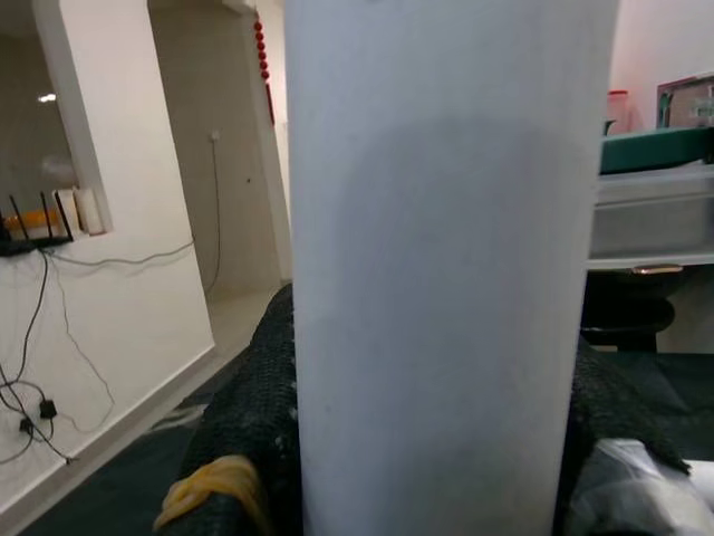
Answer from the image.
From the look of it, pixel (326, 497) is 5.8 cm from the camera.
From the look of it, pixel (532, 371) is 6.0 cm from the camera.
In camera coordinates, pixel (421, 404) has a depth of 5.5 cm.
The distance from the camera to pixel (532, 355) is 6.0 cm.
For pixel (544, 35) versus pixel (649, 376), closer to the camera is pixel (544, 35).
